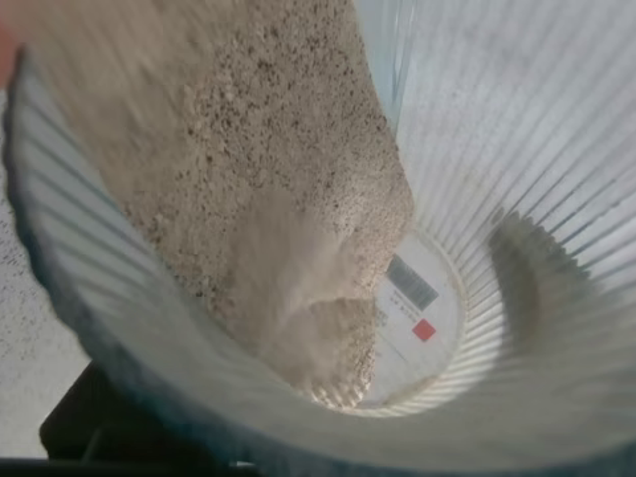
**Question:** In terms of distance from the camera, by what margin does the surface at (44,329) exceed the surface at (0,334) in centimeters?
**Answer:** About 5.8 cm

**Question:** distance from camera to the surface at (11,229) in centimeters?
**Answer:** About 22.9 cm

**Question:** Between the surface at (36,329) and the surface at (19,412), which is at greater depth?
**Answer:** The surface at (19,412)

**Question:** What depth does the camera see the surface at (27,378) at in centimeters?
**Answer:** About 37.0 cm

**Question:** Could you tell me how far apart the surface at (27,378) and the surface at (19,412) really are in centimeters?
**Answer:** About 6.5 cm

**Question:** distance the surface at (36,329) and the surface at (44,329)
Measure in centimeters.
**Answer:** About 1.5 cm

